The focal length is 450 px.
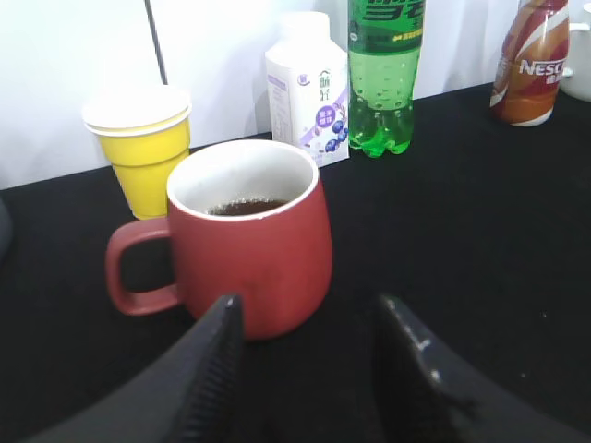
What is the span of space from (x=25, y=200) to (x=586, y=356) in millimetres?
399

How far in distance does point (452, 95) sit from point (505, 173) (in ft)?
0.56

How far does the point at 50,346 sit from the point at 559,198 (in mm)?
352

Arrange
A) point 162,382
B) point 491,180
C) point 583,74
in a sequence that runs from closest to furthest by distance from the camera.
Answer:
point 162,382
point 491,180
point 583,74

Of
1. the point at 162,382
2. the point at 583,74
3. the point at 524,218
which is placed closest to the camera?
the point at 162,382

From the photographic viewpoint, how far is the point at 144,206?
334mm

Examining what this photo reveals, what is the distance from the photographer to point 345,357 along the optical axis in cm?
23.5

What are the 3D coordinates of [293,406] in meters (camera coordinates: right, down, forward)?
(-0.001, 0.094, 0.214)

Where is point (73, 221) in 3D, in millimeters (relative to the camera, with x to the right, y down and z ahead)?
(-167, 11, 345)

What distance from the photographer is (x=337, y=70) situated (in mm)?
356

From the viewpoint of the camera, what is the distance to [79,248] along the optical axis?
317 mm

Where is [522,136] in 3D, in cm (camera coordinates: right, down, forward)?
(21.1, -6.5, 42.6)

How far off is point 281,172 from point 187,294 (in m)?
0.09

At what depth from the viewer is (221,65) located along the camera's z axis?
40.8 centimetres

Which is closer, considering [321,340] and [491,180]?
[321,340]

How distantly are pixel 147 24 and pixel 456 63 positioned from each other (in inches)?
13.11

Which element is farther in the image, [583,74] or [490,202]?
[583,74]

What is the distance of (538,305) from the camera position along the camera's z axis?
0.846 feet

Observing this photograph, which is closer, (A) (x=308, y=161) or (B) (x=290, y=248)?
(B) (x=290, y=248)

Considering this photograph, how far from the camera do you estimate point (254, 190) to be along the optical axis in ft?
0.91

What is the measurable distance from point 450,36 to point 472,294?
1.085 feet

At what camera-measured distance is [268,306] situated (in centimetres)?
22.7

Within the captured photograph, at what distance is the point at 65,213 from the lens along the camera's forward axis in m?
0.35
